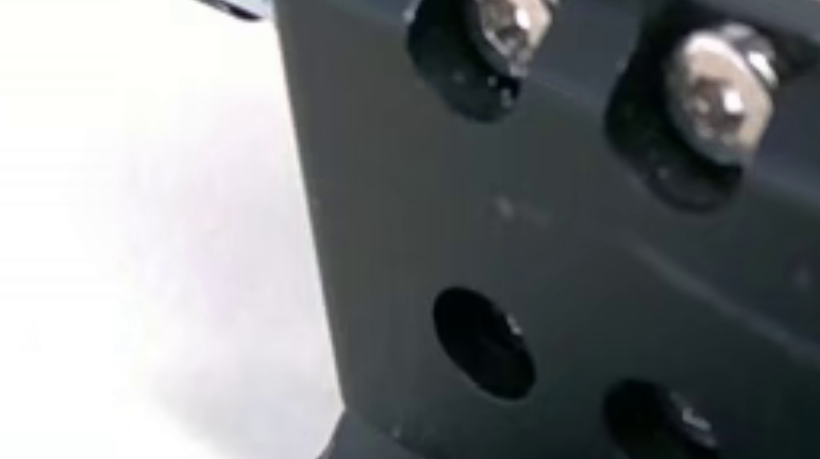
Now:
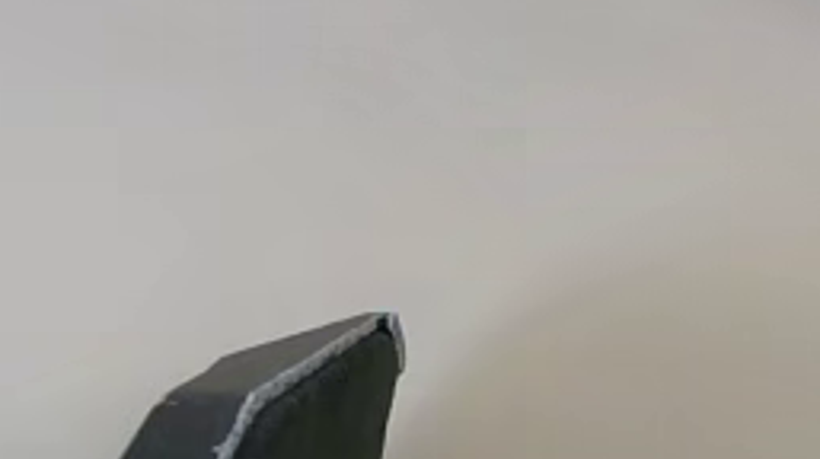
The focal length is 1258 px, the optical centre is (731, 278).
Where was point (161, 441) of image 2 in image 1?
on the gripper
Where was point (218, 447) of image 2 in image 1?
on the gripper
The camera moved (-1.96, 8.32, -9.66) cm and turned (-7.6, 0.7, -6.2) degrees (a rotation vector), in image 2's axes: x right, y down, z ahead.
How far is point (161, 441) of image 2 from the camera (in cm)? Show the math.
Same point in image 1: it moves with the camera, so can't triangulate
Estimated depth ≈ 7.0 cm
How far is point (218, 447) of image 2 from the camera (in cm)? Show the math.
Same point in image 1: it moves with the camera, so can't triangulate
Estimated depth ≈ 6.9 cm
